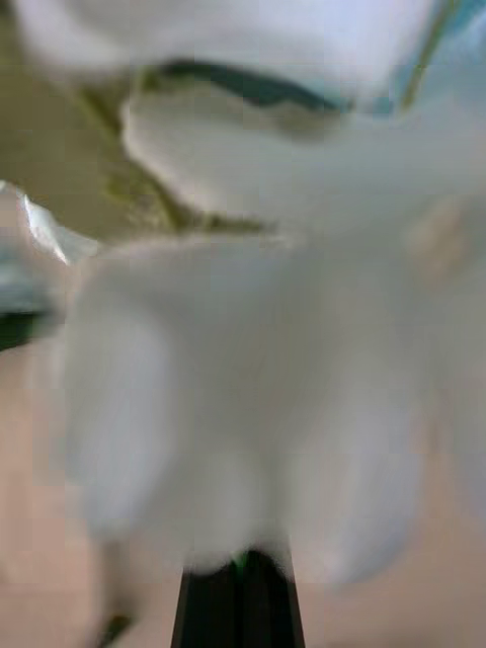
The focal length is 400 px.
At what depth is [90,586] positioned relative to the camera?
1.107ft

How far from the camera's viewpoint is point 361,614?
37.0cm

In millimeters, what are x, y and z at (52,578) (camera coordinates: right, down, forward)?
(-160, 216, 332)

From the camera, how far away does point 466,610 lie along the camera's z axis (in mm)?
378

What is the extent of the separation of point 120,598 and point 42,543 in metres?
0.088

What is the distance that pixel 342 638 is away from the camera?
37.2 cm

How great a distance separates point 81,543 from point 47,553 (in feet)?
0.098

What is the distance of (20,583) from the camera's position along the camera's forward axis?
331mm

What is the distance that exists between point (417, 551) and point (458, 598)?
0.068 metres

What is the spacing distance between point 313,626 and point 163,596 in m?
0.143

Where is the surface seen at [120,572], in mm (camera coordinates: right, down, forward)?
(-105, 219, 345)

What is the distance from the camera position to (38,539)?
1.075 feet

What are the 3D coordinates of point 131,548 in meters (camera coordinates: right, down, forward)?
(-0.096, 0.197, 0.345)

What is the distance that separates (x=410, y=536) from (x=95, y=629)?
292 mm

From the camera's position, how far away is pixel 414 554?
0.366 meters

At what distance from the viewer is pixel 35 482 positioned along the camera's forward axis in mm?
322

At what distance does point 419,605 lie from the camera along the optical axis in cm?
37.4
